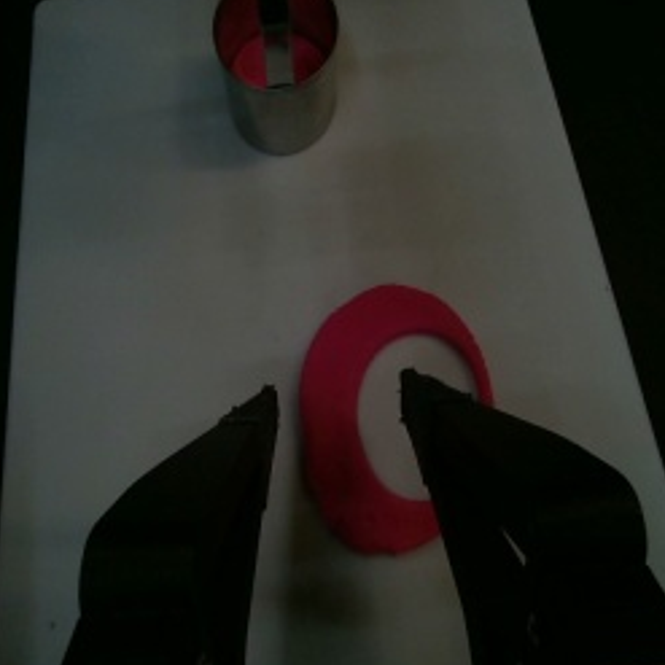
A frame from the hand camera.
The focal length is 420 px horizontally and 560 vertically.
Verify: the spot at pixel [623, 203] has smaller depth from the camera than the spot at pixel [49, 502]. No
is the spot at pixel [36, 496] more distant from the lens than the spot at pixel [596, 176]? No
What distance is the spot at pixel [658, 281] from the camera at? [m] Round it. 0.20
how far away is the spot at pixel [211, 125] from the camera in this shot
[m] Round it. 0.22
